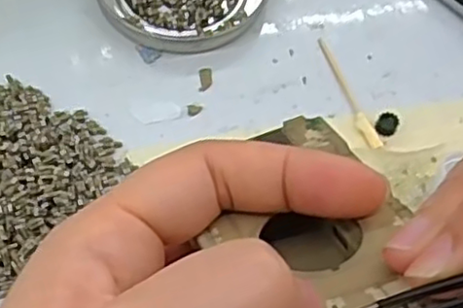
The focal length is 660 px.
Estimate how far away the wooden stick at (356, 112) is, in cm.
27.7
